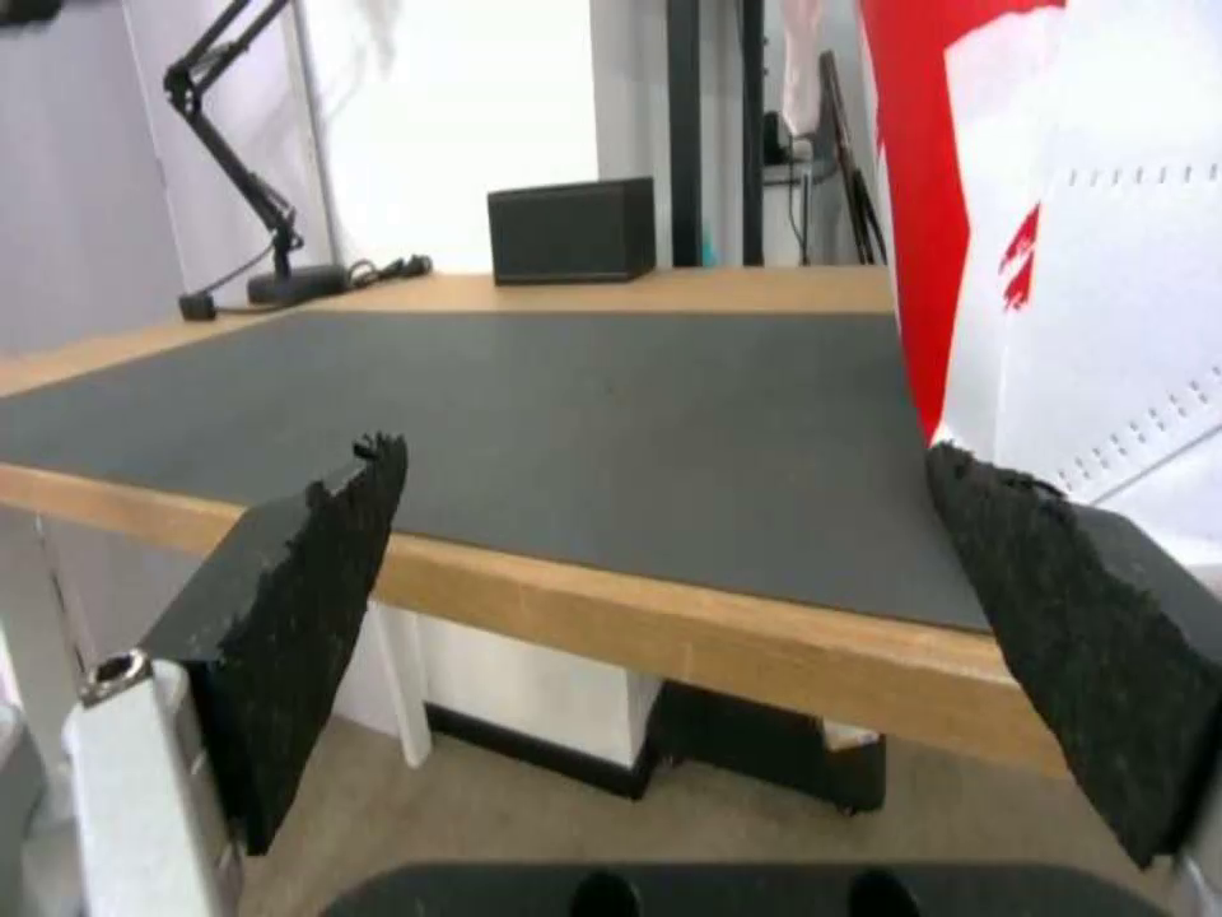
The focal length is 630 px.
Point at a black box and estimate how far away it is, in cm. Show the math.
Location: (561, 233)
Endpoints: (492, 241), (653, 227)
Span in pixels = sqrt((653 - 492)^2 + (241 - 227)^2) = 162 px
Actual span ≈ 22.2 cm
Depth = focal length * actual span / span in pixels = 630 * 22.2 / 162 = 86.3 cm
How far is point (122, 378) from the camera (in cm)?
60.4
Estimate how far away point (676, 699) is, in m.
1.309
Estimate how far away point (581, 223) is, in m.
0.808
